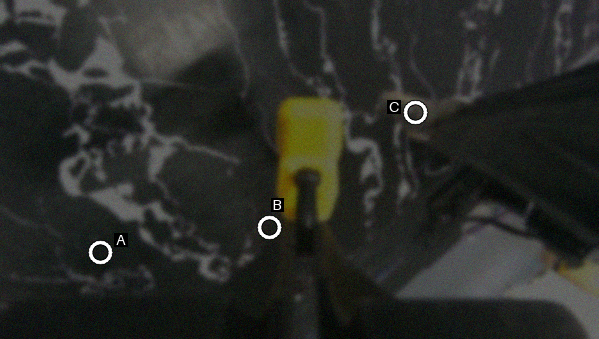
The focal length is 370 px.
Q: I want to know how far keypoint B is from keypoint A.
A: approx. 10.6cm
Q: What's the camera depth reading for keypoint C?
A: approx. 16.4cm
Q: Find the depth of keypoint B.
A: approx. 26.3cm
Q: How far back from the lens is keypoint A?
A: approx. 20.0cm
